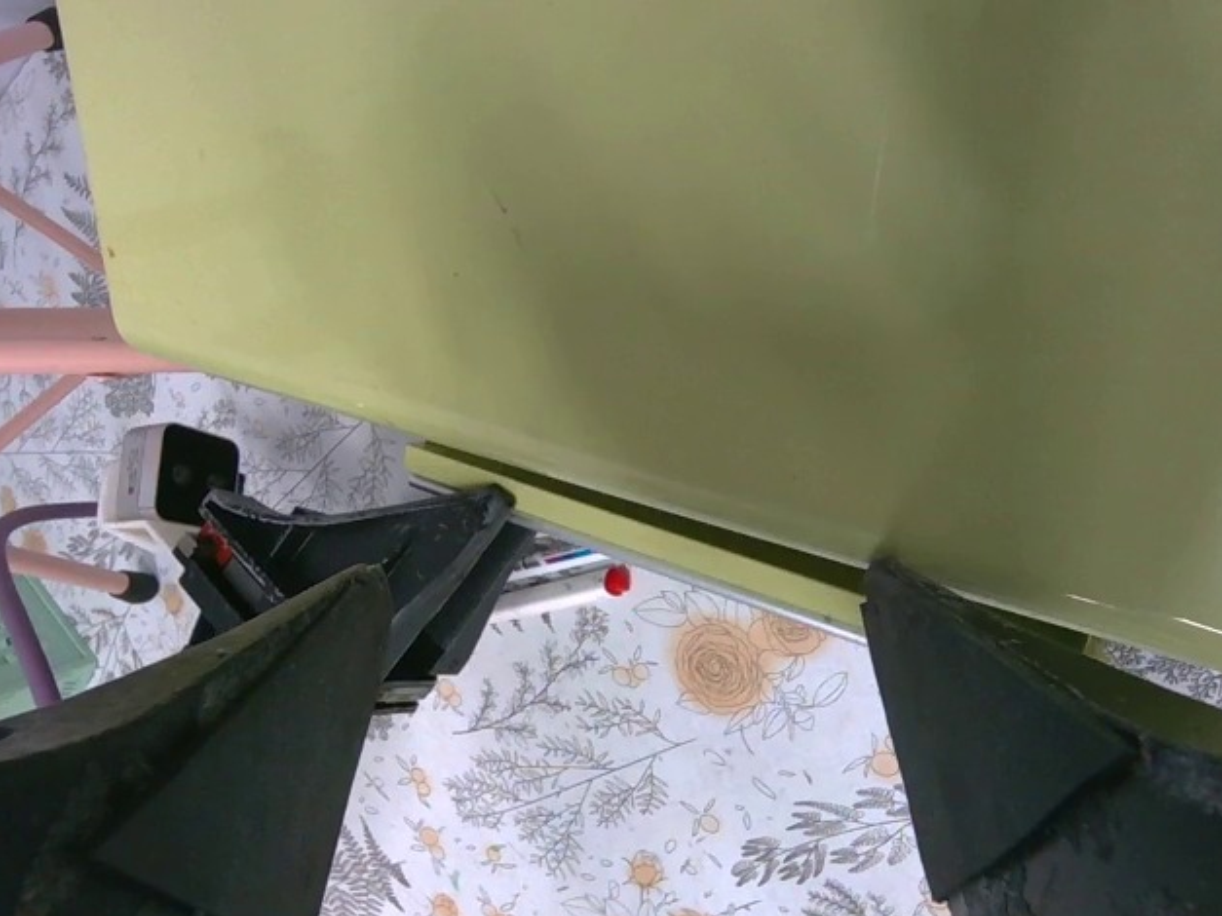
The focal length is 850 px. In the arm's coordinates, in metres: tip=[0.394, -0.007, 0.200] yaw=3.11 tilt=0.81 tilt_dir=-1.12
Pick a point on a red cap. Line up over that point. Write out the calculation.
Red cap: at (612, 585)
Going straight down, the gripper lands at: (690, 540)
Offset right in the picture ≈ -0.101 m
Offset up in the picture ≈ -0.068 m
Picture right, in the arm's axes = (cos(yaw), sin(yaw)) = (cos(3.11), sin(3.11)) = (-1.000, 0.032)
Picture up, in the arm's axes = (-sin(yaw), cos(yaw)) = (-0.032, -1.000)
Move = offset right × picture right + offset up × picture up = -0.101 × (-1.000, 0.032) + (-0.068) × (-0.032, -1.000) = (0.103, 0.065) m
Goal = tip + move = (0.394, -0.007) + (0.103, 0.065) = (0.497, 0.058) m
Length of the move = √(0.103² + 0.065²) = 0.122 m
Lined up before moving (within 0.02 m)? 0.122 ≥ 0.02, so no
